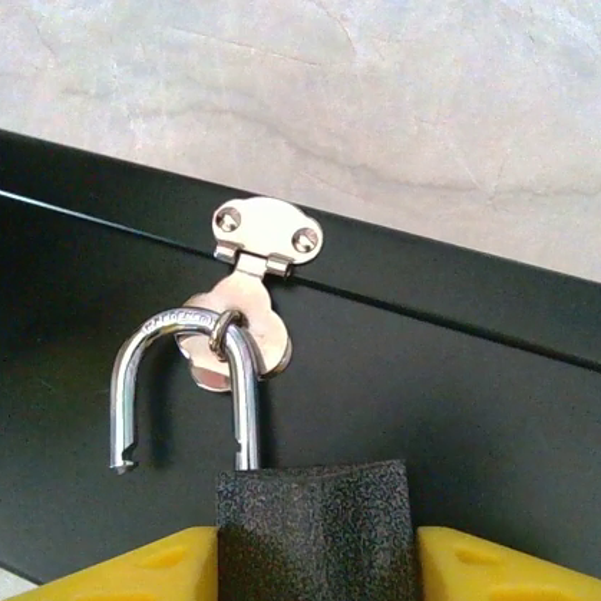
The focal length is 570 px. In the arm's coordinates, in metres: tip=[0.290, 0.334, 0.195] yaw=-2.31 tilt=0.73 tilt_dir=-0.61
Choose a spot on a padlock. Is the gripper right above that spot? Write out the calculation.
Padlock: at (309, 552)
Spot straight below the gripper: (319, 558)
Error right in the image ≈ 0.000 m
Error up in the image ≈ 0.001 m
Image right, in the arm's axes = (cos(yaw), sin(yaw)) = (cos(-2.31), sin(-2.31)) = (-0.674, -0.739)
Image up, in the arm's axes = (-sin(yaw), cos(yaw)) = (0.739, -0.674)
Move = error right * image right + error up * image up = 0.000 * (-0.674, -0.739) + 0.001 * (0.739, -0.674) = (0.001, -0.001) m
Target = tip + move = (0.290, 0.334) + (0.001, -0.001) = (0.291, 0.333) m
Length of the move = sqrt(0.001^2 + (-0.001)^2) = 0.001 m
Lined up (within 0.02 m)? 0.001 < 0.02, so yes
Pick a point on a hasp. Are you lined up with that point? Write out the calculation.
Hasp: at (268, 237)
Spot straight below the gripper: (319, 558)
Error right in the image ≈ -0.008 m
Error up in the image ≈ 0.058 m
Image right, in the arm's axes = (cos(yaw), sin(yaw)) = (cos(-2.31), sin(-2.31)) = (-0.674, -0.739)
Image up, in the arm's axes = (-sin(yaw), cos(yaw)) = (0.739, -0.674)
Move = error right * image right + error up * image up = -0.008 * (-0.674, -0.739) + 0.058 * (0.739, -0.674) = (0.048, -0.033) m
Target = tip + move = (0.290, 0.334) + (0.048, -0.033) = (0.338, 0.301) m
Length of the move = sqrt(0.048^2 + (-0.033)^2) = 0.058 m
Lined up (within 0.02 m)? 0.058 >= 0.02, so no
